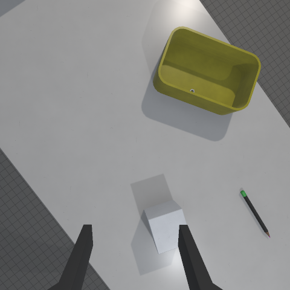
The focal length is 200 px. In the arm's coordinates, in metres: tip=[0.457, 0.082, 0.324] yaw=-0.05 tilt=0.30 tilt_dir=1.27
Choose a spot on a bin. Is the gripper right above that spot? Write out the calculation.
Bin: at (206, 72)
Spot straight below the gripper: (125, 179)
Offset right in the image ≈ 0.181 m
Offset up in the image ≈ 0.240 m
Image right, in the arm's axes = (cos(yaw), sin(yaw)) = (cos(-0.05), sin(-0.05)) = (0.999, -0.050)
Image up, in the arm's axes = (-sin(yaw), cos(yaw)) = (0.050, 0.999)
Move = offset right × image right + offset up × image up = 0.181 × (0.999, -0.050) + 0.240 × (0.050, 0.999) = (0.193, 0.231) m
New position = tip + move = (0.457, 0.082) + (0.193, 0.231) = (0.650, 0.313) m
Distance to move = √(0.193² + 0.231²) = 0.301 m
Lined up (within 0.02 m)? 0.301 ≥ 0.02, so no
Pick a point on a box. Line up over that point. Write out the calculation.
Box: at (165, 225)
Spot straight below the gripper: (125, 179)
Offset right in the image ≈ 0.074 m
Offset up in the image ≈ -0.074 m
Image right, in the arm's axes = (cos(yaw), sin(yaw)) = (cos(-0.05), sin(-0.05)) = (0.999, -0.050)
Image up, in the arm's axes = (-sin(yaw), cos(yaw)) = (0.050, 0.999)
Move = offset right × image right + offset up × image up = 0.074 × (0.999, -0.050) + (-0.074) × (0.050, 0.999) = (0.070, -0.078) m
New position = tip + move = (0.457, 0.082) + (0.070, -0.078) = (0.527, 0.004) m
Distance to move = √(0.070² + (-0.078)²) = 0.105 m
Already lined up (within 0.02 m)? 0.105 ≥ 0.02, so no
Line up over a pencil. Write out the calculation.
Pencil: at (254, 212)
Spot straight below the gripper: (125, 179)
Offset right in the image ≈ 0.290 m
Offset up in the image ≈ -0.074 m
Image right, in the arm's axes = (cos(yaw), sin(yaw)) = (cos(-0.05), sin(-0.05)) = (0.999, -0.050)
Image up, in the arm's axes = (-sin(yaw), cos(yaw)) = (0.050, 0.999)
Move = offset right × image right + offset up × image up = 0.290 × (0.999, -0.050) + (-0.074) × (0.050, 0.999) = (0.286, -0.088) m
New position = tip + move = (0.457, 0.082) + (0.286, -0.088) = (0.743, -0.006) m
Distance to move = √(0.286² + (-0.088)²) = 0.299 m
Already lined up (within 0.02 m)? 0.299 ≥ 0.02, so no
